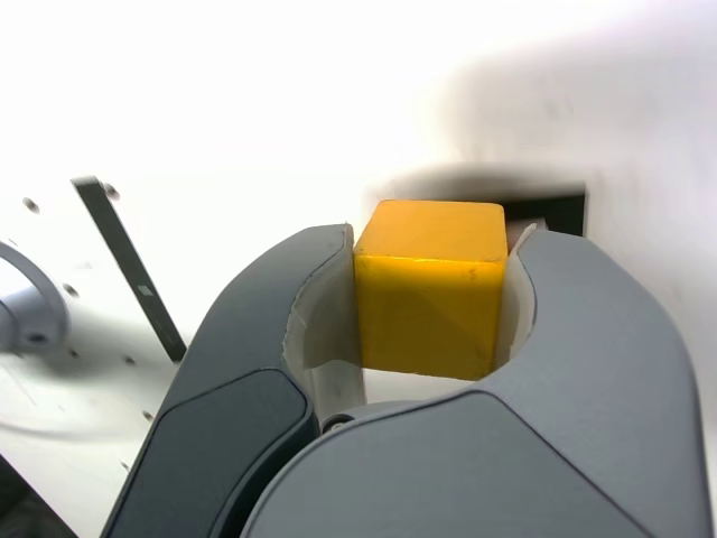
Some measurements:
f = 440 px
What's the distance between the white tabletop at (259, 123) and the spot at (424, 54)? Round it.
3 in.
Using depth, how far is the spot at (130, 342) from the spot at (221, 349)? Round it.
12 in.
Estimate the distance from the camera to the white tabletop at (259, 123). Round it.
9 in.
